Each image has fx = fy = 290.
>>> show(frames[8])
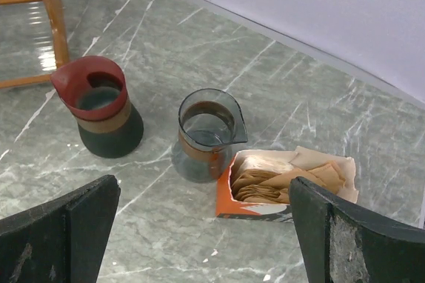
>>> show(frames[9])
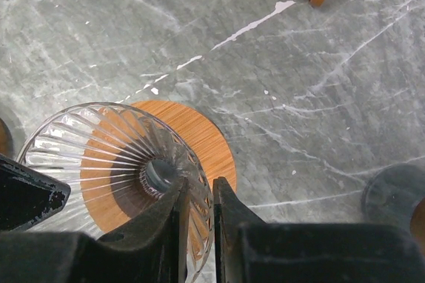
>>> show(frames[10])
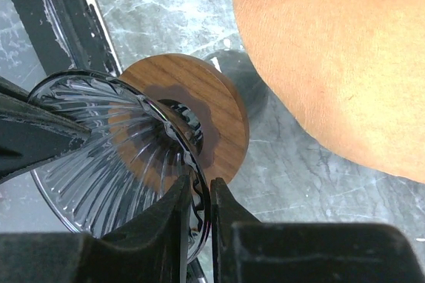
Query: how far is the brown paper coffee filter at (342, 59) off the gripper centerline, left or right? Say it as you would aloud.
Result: Right by forty-two millimetres.
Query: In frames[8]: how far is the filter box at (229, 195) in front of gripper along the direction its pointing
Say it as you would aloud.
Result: Seventy-two millimetres.
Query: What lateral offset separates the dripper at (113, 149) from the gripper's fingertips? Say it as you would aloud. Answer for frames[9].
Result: Left by fifty-eight millimetres.
